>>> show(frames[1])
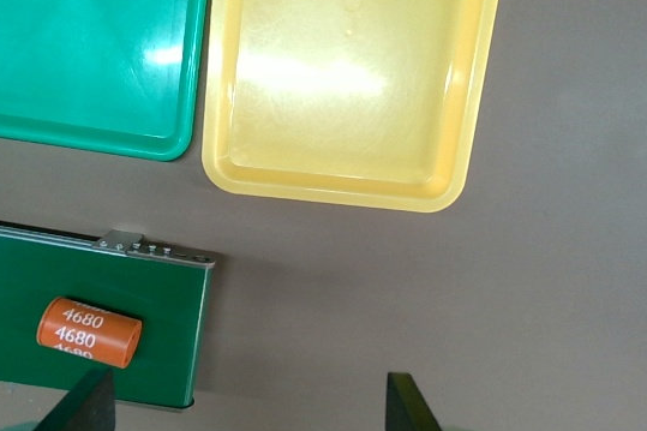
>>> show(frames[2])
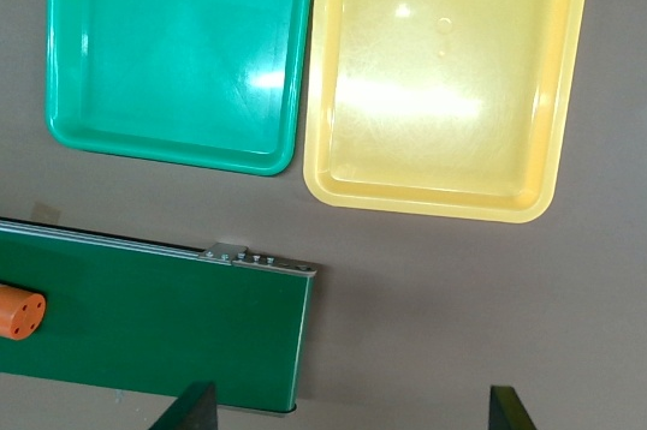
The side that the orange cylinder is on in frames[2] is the left.
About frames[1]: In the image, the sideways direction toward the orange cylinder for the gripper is left.
